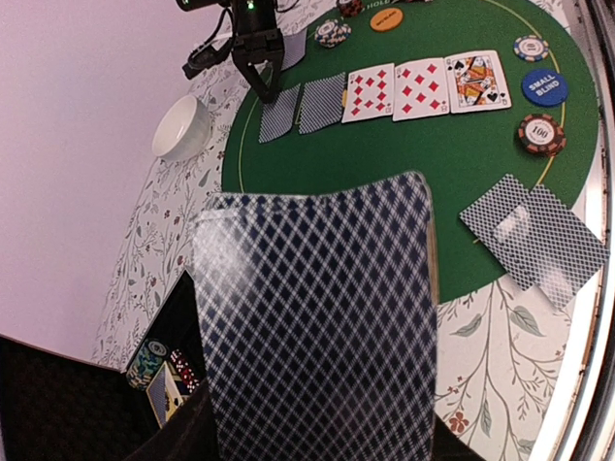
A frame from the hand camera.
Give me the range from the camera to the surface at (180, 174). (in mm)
542 millimetres
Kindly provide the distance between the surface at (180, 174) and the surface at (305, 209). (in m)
0.532 metres
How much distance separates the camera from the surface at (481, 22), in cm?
30.1 centimetres
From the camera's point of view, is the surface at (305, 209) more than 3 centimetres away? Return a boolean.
true
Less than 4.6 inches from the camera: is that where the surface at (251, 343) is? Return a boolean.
true
